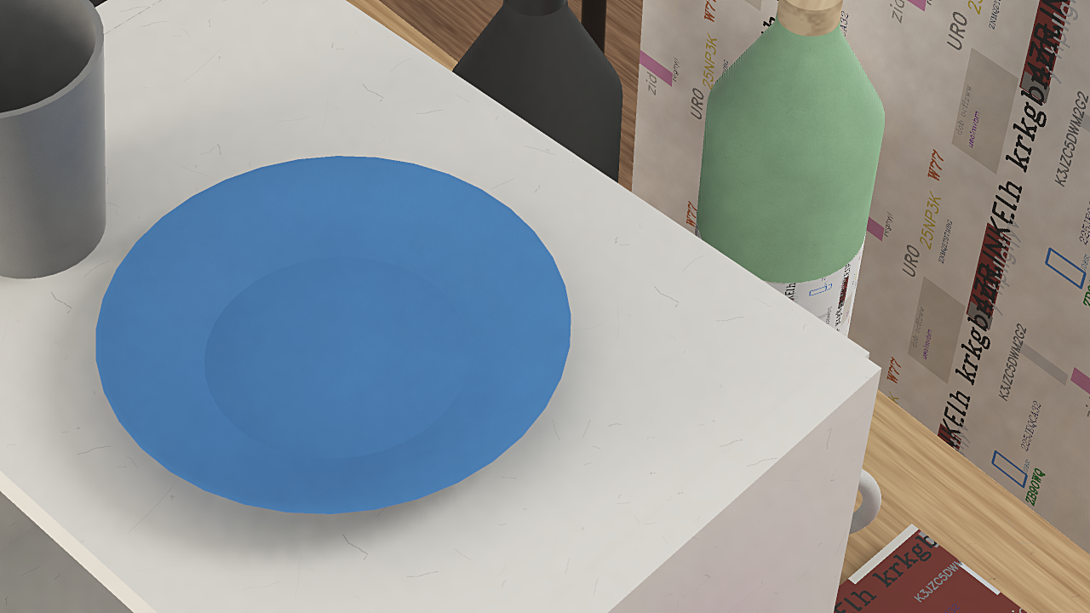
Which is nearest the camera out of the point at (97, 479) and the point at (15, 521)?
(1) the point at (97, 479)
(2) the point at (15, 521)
(1)

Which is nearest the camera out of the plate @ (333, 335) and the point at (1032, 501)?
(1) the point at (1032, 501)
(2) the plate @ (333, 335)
(2)

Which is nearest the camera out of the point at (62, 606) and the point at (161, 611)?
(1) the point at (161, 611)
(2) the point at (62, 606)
(1)

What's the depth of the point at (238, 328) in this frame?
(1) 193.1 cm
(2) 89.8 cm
(2)

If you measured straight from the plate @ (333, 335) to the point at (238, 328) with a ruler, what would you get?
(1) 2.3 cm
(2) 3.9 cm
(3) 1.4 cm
(2)

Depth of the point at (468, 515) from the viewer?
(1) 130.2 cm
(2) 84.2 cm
(2)

